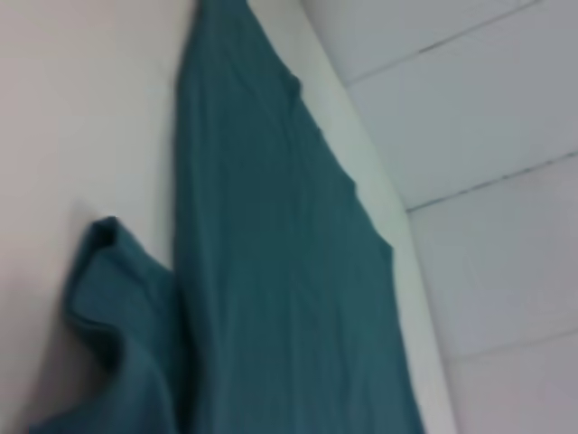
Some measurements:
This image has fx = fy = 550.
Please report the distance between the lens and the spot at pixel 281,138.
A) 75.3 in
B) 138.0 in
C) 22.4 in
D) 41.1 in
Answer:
C
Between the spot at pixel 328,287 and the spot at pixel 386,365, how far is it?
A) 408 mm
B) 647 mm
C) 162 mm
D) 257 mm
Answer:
C
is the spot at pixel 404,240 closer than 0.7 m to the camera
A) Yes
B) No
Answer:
B
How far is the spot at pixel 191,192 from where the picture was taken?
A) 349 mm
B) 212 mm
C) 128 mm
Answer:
A
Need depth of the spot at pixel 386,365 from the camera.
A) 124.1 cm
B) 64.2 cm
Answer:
B
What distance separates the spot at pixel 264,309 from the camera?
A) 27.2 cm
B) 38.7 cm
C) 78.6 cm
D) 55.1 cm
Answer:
B
